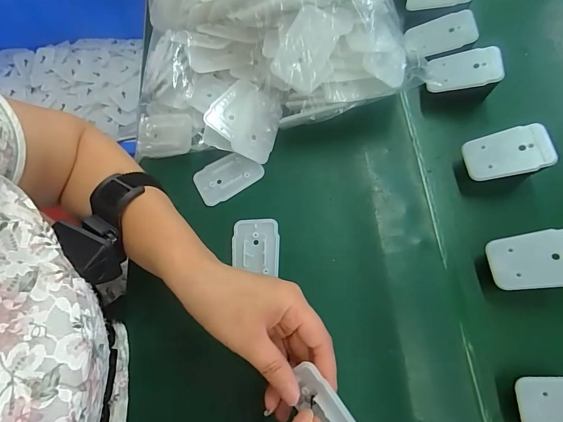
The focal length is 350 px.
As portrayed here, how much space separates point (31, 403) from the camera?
0.17 metres

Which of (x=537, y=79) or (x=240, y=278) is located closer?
(x=240, y=278)

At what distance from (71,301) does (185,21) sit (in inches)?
12.25

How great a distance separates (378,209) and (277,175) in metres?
0.11

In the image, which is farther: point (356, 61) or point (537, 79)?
point (537, 79)

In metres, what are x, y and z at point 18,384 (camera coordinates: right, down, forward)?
(-0.133, 0.088, 0.177)

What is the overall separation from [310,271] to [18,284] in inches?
8.60

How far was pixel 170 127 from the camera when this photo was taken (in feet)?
1.22

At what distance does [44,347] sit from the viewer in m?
0.18

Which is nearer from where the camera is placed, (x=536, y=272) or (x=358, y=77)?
(x=536, y=272)

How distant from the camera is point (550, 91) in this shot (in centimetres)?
35.8

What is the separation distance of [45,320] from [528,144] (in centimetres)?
38.2

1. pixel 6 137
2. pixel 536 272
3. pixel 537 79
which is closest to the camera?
pixel 6 137

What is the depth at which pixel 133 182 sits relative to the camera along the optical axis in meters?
0.29

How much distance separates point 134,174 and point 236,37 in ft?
0.58

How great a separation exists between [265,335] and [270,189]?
162 millimetres

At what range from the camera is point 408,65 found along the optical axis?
317 millimetres

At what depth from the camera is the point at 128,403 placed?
29.7 centimetres

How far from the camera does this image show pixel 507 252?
28.9 centimetres

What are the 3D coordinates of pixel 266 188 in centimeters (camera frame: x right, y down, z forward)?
(-1.6, -2.4, 35.8)

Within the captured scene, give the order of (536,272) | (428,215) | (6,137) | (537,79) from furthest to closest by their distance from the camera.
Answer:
1. (537,79)
2. (428,215)
3. (536,272)
4. (6,137)

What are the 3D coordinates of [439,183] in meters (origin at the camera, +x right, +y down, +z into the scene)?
(0.157, -0.027, 0.346)

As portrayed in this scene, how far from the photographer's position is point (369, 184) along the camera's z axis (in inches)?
13.51
